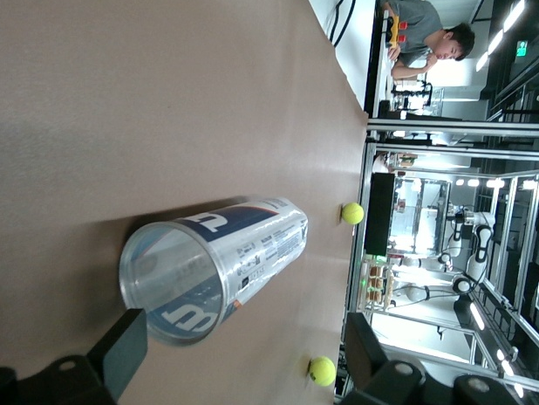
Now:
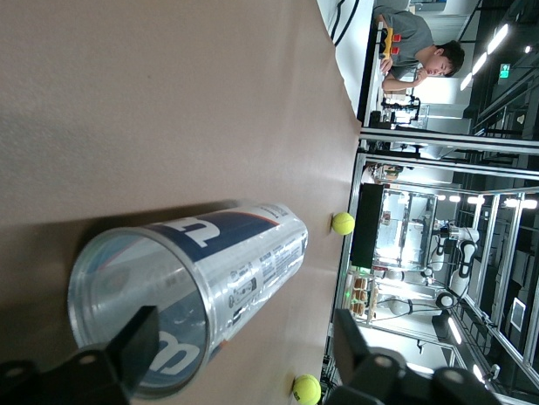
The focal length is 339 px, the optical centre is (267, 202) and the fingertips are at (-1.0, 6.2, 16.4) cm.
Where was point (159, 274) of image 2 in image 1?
[183, 261]
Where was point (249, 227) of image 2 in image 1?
[253, 217]
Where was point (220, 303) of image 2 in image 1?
[230, 273]
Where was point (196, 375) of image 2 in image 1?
[213, 330]
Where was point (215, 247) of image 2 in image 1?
[224, 232]
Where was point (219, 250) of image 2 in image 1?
[227, 233]
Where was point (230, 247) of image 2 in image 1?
[236, 232]
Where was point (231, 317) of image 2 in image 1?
[240, 283]
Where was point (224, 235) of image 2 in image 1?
[231, 223]
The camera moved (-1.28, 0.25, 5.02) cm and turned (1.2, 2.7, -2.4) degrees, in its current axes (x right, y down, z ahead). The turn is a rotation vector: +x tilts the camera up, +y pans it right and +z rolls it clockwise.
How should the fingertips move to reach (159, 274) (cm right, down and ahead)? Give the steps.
Match in image 1: (183, 261)
Lens distortion: small
Without the rotation = (183, 261) rotated by (-1.2, -2.7, 2.4) degrees = (163, 265)
Disparity in y = 265 − 274 = -9 px, too small to triangulate
Depth by eye ≈ 19.2 cm
Right of the camera = (x − centre x) × depth / focal length = (159 − 267) × 19.2 / 339 = -6.1 cm
Down from the camera = (y − centre y) × depth / focal length = (274 − 202) × 19.2 / 339 = 4.1 cm
From the fingertips = (right, down, depth) − fingertips = (-6.1, 4.1, 19.2) − (-1.0, 6.2, 16.4) = (-5.1, -2.1, 2.8) cm
Between the fingers? no
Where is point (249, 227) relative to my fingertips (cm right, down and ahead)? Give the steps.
Match in image 1: (253, 217)
Lens distortion: small, but the point shifts too little to triangulate reliably
Depth by eye ≈ 21.4 cm
Right of the camera = (x − centre x) × depth / focal length = (249 − 267) × 21.4 / 339 = -1.1 cm
Down from the camera = (y − centre y) × depth / focal length = (227 − 202) × 21.4 / 339 = 1.6 cm
From the fingertips = (right, down, depth) − fingertips = (-1.1, 1.6, 21.4) − (-1.0, 6.2, 16.4) = (-0.1, -4.6, 5.0) cm
Between the fingers? no
